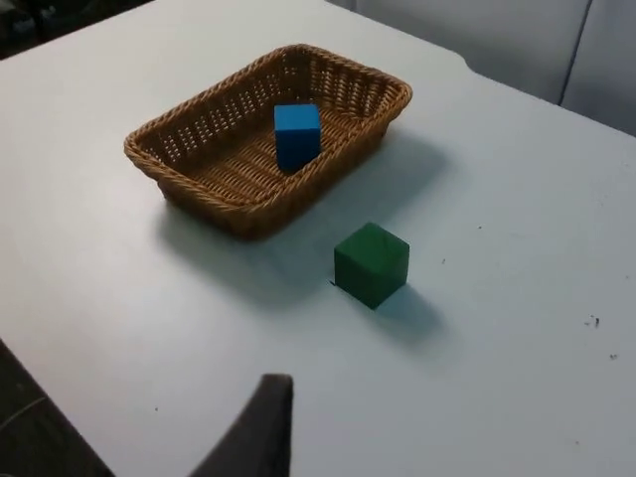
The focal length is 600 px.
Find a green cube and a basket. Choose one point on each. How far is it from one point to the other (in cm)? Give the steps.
Green cube: at (372, 257), depth ≈ 53.4 cm
Basket: at (209, 151), depth ≈ 71.3 cm
Difference in the image plane ≈ 21.5 cm
Depth difference = 71.3 − 53.4 = 17.9 cm
Straight-line distance = √(difference in the image plane² + depth difference²) = √(21.5² + 17.9²) = 28.0 cm
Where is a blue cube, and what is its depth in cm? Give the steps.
Pixel: (296, 121)
Edges: (275, 138), (320, 138)
Apparent size = 320 − 275 = 45 px
Physical size ≈ 4.8 cm
Distance = focal length × physical size ÷ apparent size = 600 × 4.8 ÷ 45 = 64.0 cm
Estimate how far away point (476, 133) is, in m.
0.752
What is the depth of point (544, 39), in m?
0.827
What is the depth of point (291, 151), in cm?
66.8
